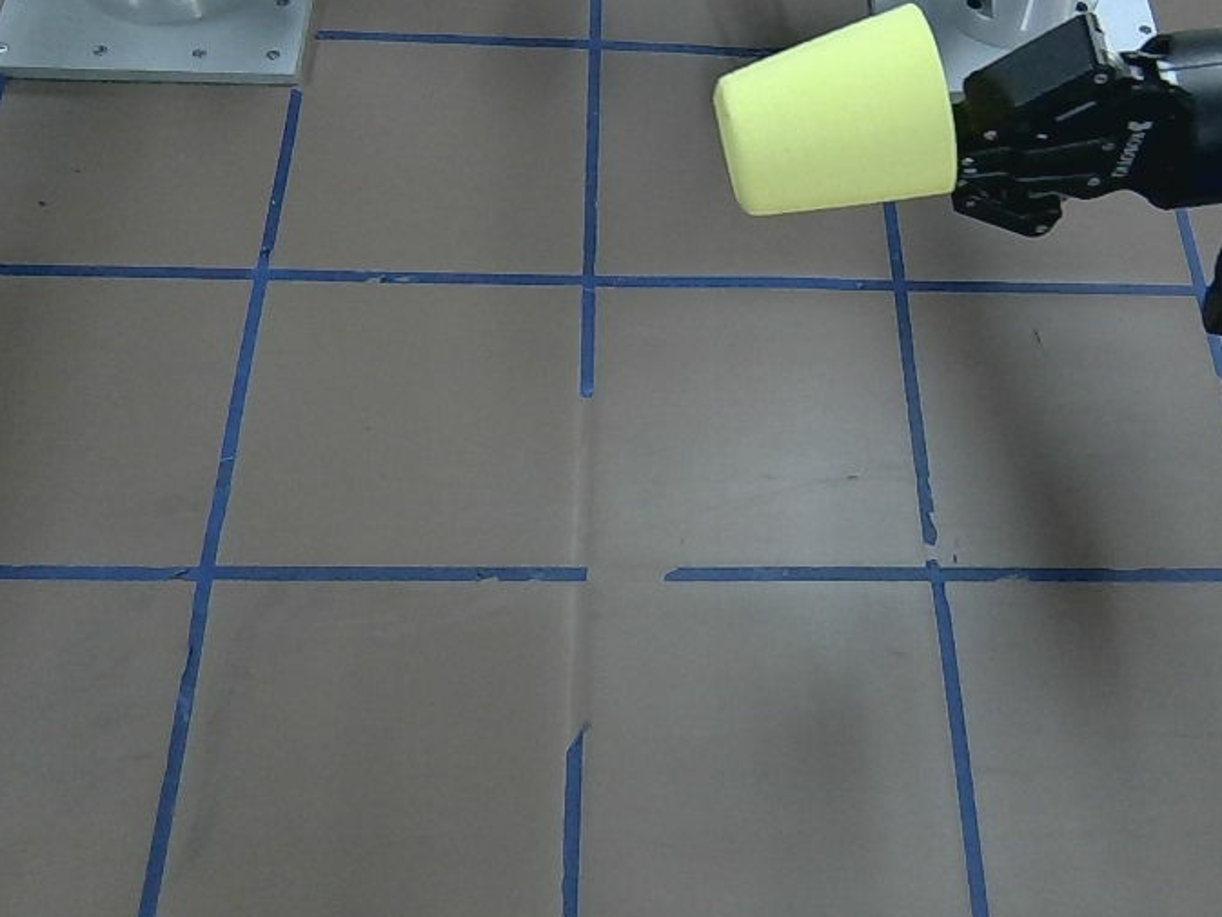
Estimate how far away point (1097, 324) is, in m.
0.973
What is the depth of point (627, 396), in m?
0.918
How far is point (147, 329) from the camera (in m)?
0.932
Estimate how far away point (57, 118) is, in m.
1.028
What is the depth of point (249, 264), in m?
0.960
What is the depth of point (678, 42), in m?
1.096
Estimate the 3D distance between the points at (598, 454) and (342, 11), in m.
0.486
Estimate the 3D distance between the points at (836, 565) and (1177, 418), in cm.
28.9
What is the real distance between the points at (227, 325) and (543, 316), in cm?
23.3
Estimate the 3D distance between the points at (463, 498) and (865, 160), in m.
0.470
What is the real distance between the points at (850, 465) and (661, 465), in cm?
13.5
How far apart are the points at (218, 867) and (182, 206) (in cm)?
50.0
